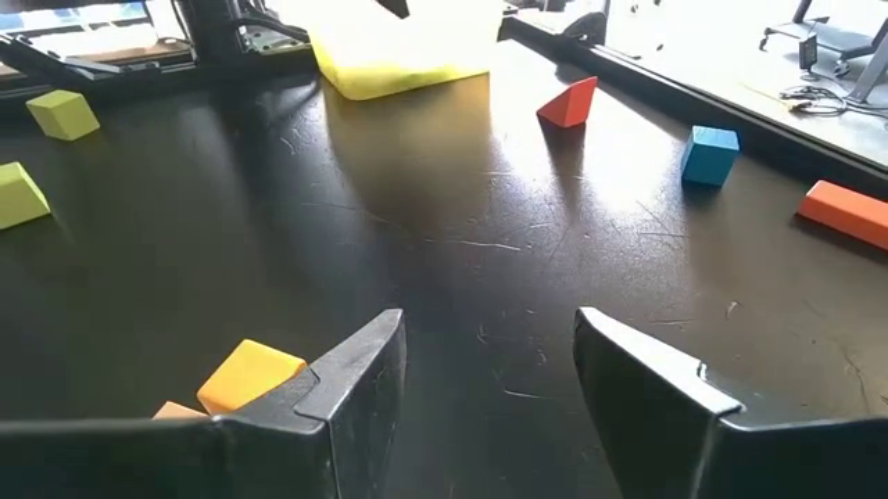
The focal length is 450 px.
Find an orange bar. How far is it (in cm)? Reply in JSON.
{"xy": [847, 212], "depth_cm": 28.1}
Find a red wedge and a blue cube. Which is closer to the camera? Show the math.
Red wedge: at (569, 100), depth ≈ 38.0 cm
Blue cube: at (711, 154), depth ≈ 31.8 cm
Comparison: 31.8 < 38.0
Closer to the camera: blue cube
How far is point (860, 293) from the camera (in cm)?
25.1
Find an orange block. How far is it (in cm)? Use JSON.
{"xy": [251, 374], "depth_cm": 18.0}
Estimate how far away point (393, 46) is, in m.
0.427
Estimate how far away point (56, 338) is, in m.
0.228
